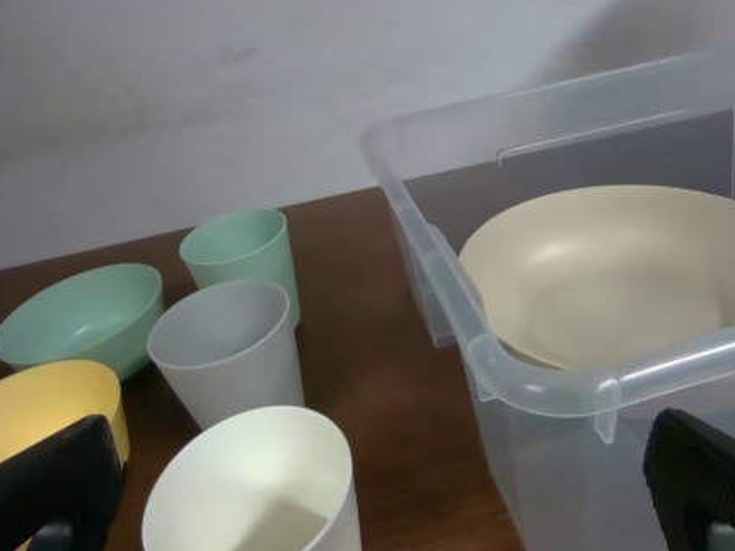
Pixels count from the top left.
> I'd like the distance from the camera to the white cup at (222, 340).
33.2 cm
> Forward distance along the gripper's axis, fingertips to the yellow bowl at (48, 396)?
19.3 cm
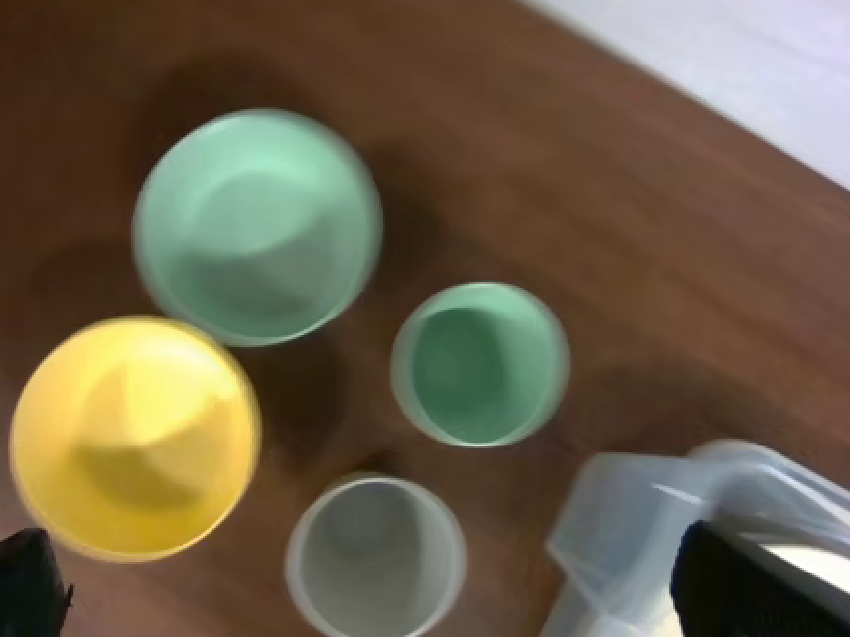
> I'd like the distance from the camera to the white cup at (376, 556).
37.5 cm
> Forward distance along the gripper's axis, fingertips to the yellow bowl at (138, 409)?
23.5 cm
